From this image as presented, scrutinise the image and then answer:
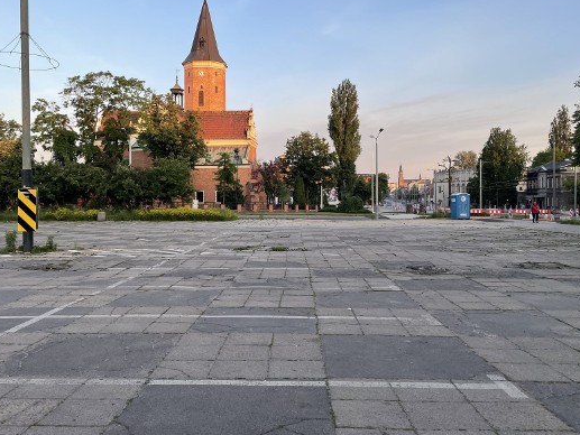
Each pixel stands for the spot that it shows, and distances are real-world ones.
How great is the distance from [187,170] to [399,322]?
4203cm

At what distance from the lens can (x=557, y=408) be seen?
13.3ft

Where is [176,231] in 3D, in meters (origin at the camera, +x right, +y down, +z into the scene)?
(-6.60, 0.81, 29.06)

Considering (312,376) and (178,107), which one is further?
(178,107)

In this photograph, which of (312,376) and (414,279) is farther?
(414,279)

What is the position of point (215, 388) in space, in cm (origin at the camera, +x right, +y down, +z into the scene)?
(-64, 148, 437)

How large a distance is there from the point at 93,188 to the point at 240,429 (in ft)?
150

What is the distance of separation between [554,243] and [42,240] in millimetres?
20961

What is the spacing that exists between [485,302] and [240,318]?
410 cm

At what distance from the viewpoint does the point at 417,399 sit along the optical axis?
4180mm

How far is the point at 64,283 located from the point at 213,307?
14.1 ft

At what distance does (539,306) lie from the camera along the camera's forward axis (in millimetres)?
8065

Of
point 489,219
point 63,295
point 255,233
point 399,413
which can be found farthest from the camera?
point 489,219

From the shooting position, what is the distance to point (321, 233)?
26459 mm

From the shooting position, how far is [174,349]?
5.56 metres

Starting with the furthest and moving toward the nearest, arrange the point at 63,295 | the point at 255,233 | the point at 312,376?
the point at 255,233 → the point at 63,295 → the point at 312,376

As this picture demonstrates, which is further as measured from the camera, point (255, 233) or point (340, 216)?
point (340, 216)

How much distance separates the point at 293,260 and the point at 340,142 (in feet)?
201

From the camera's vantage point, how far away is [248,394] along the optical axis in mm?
4246

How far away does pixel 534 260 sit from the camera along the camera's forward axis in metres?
14.4

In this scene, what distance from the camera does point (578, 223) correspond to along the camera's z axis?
120 feet

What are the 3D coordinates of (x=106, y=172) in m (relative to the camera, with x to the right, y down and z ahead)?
(-17.06, -4.21, 45.92)

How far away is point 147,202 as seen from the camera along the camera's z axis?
156 feet
